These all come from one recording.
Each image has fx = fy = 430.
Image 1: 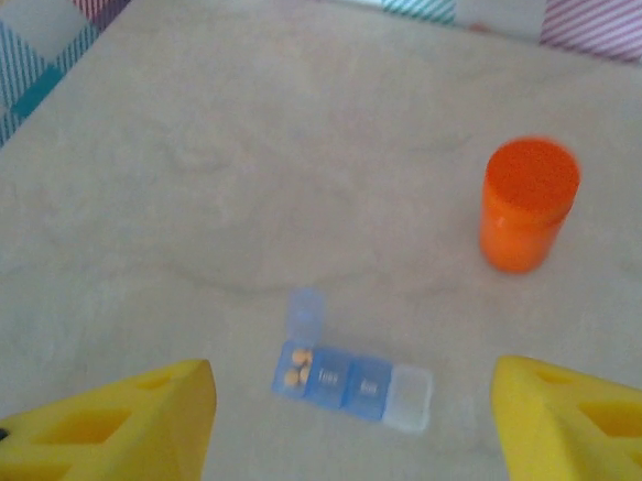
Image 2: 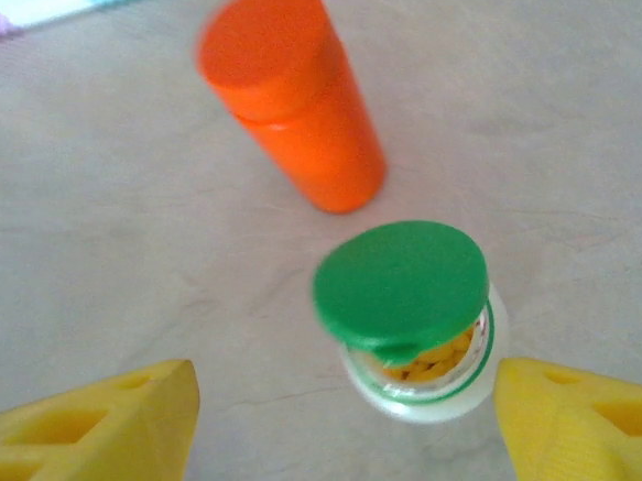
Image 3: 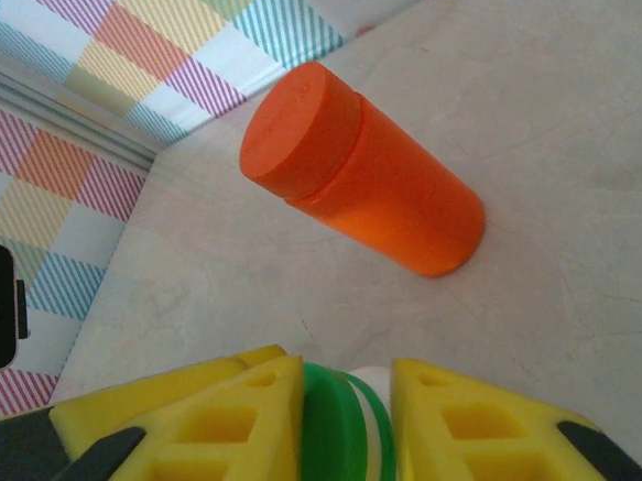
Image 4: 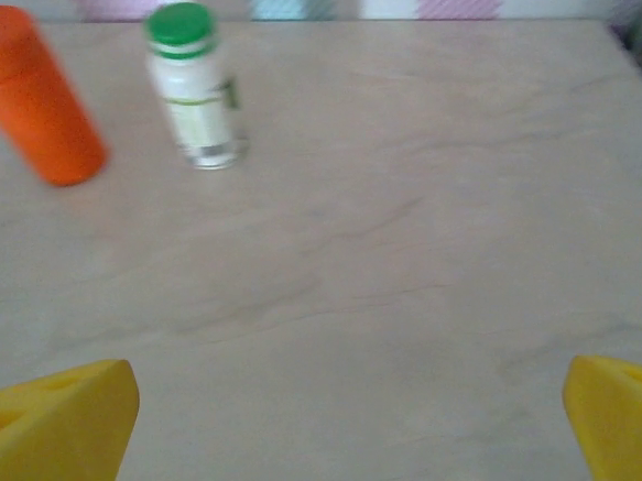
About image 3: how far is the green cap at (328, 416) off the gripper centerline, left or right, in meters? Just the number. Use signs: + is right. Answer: -0.004
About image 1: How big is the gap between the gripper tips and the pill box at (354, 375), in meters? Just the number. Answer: 0.227
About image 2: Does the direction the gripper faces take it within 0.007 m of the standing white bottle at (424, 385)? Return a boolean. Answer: false
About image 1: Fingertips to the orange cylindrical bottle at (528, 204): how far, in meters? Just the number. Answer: 0.181
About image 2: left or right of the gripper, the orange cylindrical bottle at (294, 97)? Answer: left
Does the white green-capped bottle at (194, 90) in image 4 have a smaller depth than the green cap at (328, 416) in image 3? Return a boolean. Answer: false
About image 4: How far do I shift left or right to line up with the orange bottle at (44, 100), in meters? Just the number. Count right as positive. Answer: -0.186
